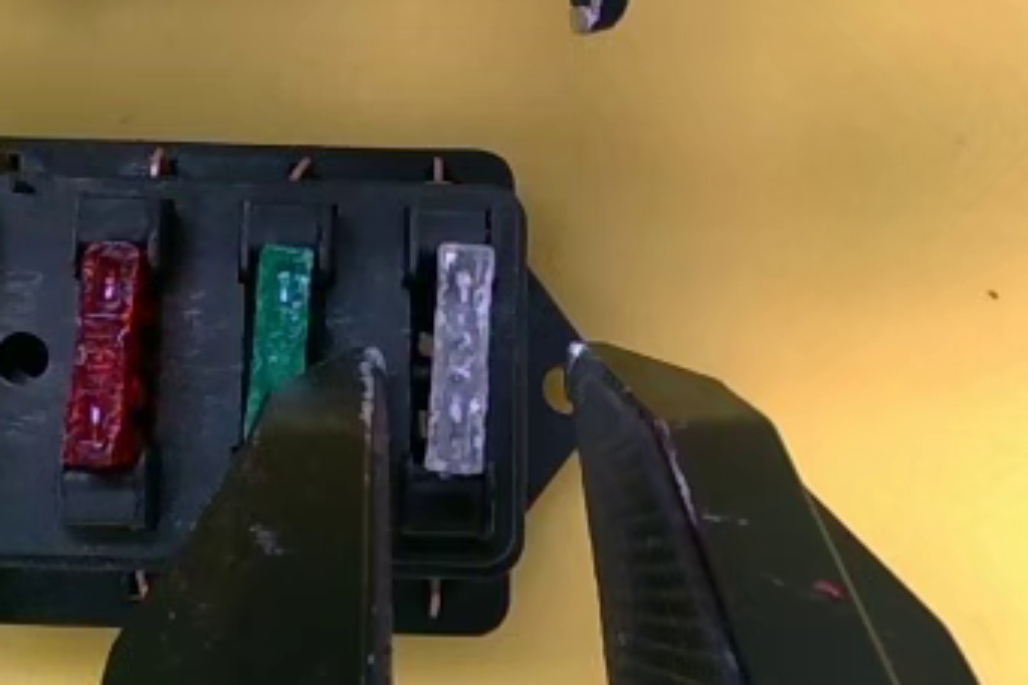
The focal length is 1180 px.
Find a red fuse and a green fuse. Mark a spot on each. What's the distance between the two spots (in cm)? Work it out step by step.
Red fuse: pixel (116, 276), depth ≈ 11.2 cm
Green fuse: pixel (284, 282), depth ≈ 11.3 cm
Gap in the image plane ≈ 1.6 cm
Depth gap = 11.3 - 11.2 = 0.1 cm
Straight-line distance = √(gap in the image plane² + depth gap²) = √(1.6² + 0.1²) = 1.6 cm
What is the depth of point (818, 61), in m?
0.137
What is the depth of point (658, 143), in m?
0.135
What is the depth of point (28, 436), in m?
0.114
